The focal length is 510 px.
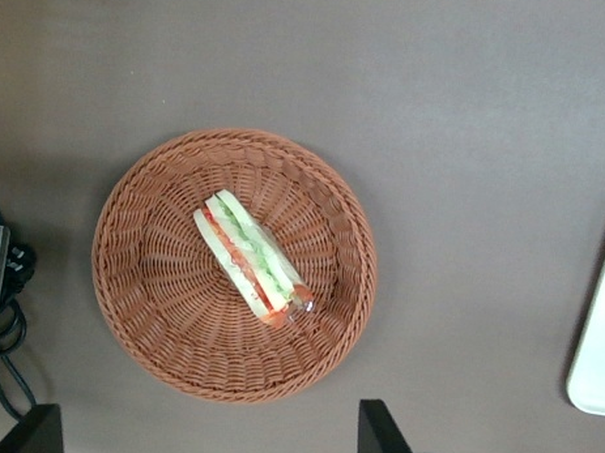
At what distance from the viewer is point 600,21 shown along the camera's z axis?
518 millimetres

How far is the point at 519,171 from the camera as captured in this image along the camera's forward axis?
54.7cm

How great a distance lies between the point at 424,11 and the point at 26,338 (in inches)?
22.71

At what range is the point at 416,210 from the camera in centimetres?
55.6

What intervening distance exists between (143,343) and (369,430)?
0.457 metres

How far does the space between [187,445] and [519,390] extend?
0.404 m

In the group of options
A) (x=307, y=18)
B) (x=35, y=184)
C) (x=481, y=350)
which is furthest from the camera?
(x=481, y=350)

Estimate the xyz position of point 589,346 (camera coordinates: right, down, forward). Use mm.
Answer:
(324, 136, 581)

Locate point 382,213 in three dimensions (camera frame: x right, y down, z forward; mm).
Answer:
(86, -14, 556)

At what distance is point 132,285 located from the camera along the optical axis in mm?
549

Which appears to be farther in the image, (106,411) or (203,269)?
(106,411)

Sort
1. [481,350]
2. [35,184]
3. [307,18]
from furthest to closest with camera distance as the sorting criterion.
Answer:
[481,350] > [35,184] > [307,18]

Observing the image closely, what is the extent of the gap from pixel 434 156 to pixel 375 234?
0.104m

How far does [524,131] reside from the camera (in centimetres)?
53.9

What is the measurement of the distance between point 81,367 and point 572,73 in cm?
63.5

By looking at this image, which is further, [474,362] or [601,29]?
[474,362]

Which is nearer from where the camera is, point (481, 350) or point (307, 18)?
point (307, 18)

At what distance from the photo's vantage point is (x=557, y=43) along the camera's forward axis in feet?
1.714

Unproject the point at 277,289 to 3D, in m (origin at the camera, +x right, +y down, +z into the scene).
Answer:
(-0.022, 0.056, 0.448)

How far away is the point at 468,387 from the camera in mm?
597

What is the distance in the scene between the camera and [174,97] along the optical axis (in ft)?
1.751

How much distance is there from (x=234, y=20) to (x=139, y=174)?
185mm

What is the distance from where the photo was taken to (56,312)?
1.908ft
